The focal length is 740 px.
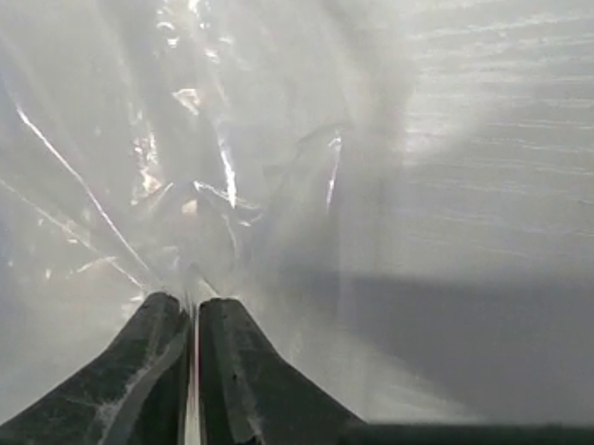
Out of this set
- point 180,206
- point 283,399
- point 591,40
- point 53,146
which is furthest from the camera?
point 53,146

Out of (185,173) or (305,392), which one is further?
(185,173)

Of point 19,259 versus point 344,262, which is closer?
point 344,262

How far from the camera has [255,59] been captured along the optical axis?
0.474ft

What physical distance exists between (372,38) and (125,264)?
0.082 meters

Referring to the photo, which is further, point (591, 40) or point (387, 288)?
point (387, 288)

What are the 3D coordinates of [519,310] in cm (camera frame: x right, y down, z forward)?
(3.7, 1.5, 13.1)

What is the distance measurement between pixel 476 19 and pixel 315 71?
0.103 ft

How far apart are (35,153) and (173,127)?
5.2 cm

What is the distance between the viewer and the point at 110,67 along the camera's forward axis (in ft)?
0.538

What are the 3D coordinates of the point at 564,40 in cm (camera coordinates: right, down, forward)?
(3.9, -2.7, 11.3)

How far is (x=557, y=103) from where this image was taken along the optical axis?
116 mm

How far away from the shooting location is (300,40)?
138 mm

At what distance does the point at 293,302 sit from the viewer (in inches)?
6.17

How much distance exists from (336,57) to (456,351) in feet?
0.192

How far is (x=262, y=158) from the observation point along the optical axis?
14.9cm

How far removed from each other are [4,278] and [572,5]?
160 mm

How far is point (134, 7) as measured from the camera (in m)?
0.156

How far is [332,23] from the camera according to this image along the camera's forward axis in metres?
0.134

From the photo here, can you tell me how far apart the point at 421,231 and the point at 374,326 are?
0.024m

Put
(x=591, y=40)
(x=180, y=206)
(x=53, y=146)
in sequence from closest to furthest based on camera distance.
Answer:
1. (x=591, y=40)
2. (x=180, y=206)
3. (x=53, y=146)

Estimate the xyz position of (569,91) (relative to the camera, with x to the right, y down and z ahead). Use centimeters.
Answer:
(4.0, -1.9, 11.5)

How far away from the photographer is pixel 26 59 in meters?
0.181
